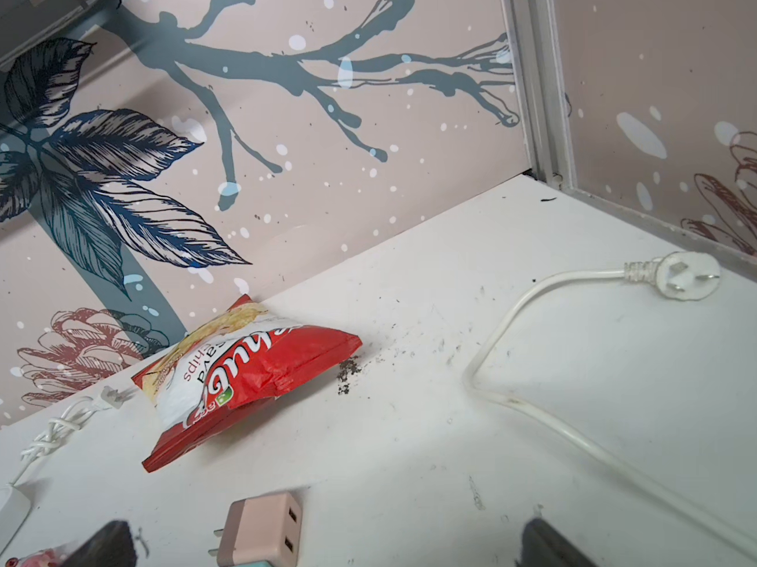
Once the picture is rotated 180 degrees, which would have the larger top-origin y pixel value, the pink adapter at 262,536 or the white corded plug at 674,273?
Answer: The white corded plug.
If the pink adapter at 262,536's image x-coordinate (increasing rightward) were mistakenly reported using the white corded plug at 674,273's, would the value be too large or too small?
Answer: Too large.
Which way, right or left in the image, would the white corded plug at 674,273 be shoved if the pink adapter at 262,536 were pushed straight into it?
Answer: Right.
If the camera pans right, will the red chips bag at 247,377 drift toward the middle of the frame?
Answer: No.
